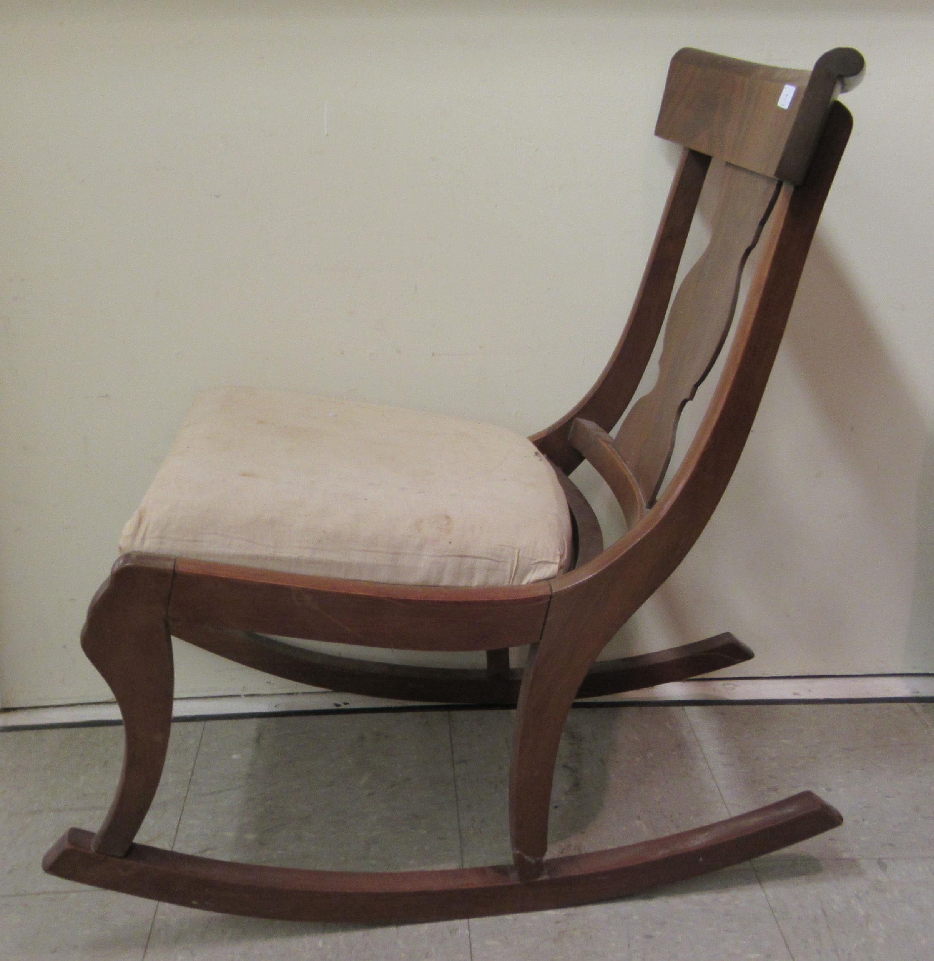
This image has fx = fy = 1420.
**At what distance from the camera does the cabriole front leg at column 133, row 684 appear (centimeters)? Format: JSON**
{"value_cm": 139.4}

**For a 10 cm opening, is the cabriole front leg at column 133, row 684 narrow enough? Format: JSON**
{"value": true}

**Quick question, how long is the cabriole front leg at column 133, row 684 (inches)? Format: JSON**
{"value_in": 11.5}

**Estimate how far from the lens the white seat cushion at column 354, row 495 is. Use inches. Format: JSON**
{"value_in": 54.8}

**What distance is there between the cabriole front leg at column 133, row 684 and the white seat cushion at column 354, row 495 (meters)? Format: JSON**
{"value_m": 0.286}

